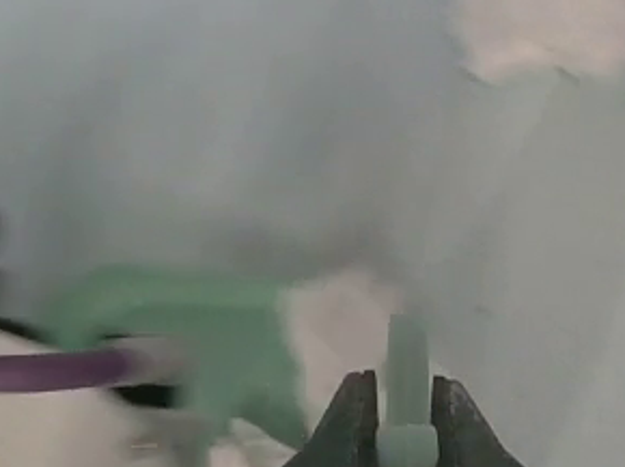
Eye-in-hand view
whats closer to the camera point (x=210, y=397) or point (x=123, y=440)
Point (x=123, y=440)
Looking at this photo, what's the depth of point (x=613, y=274)? Measure in cm.
32.3 centimetres
Which is further off, point (x=74, y=37) or point (x=615, y=459)?
Point (x=74, y=37)
Distance of point (x=5, y=145) from the lens? Measure in cm.
40.7 centimetres
How far do you reckon point (x=74, y=37) is from point (x=149, y=250)? Measure in cm.
11.5 centimetres
